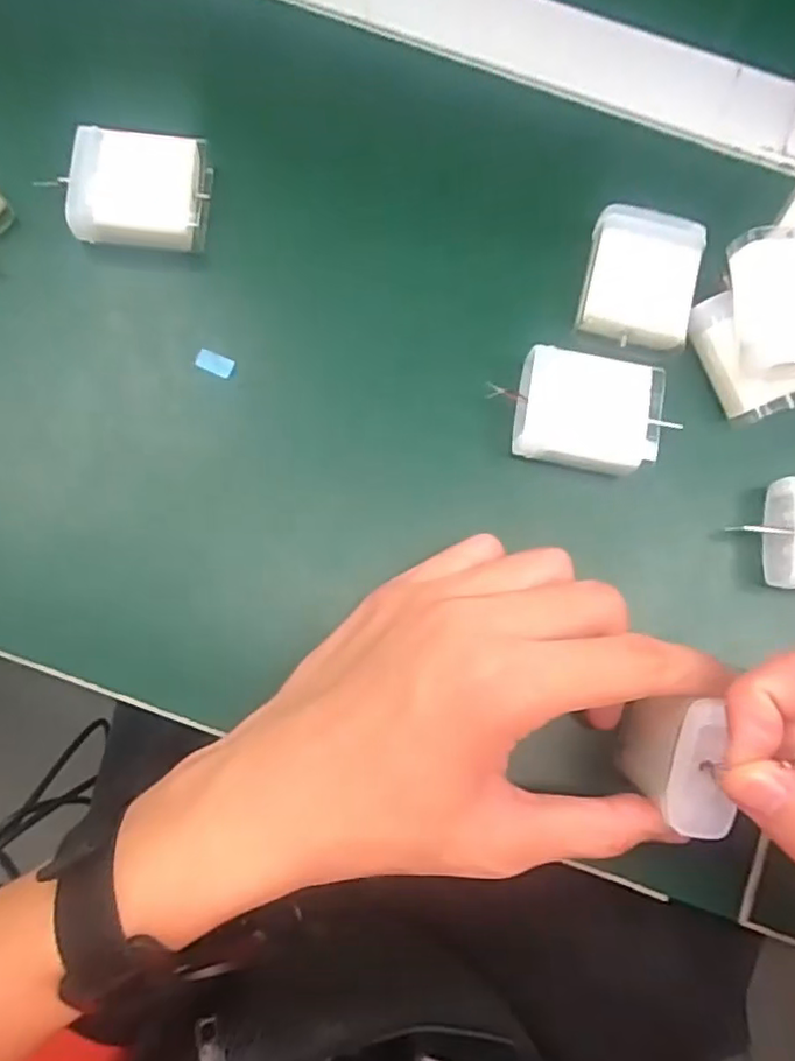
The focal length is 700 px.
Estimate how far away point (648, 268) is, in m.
0.271
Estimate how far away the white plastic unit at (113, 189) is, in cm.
27.4
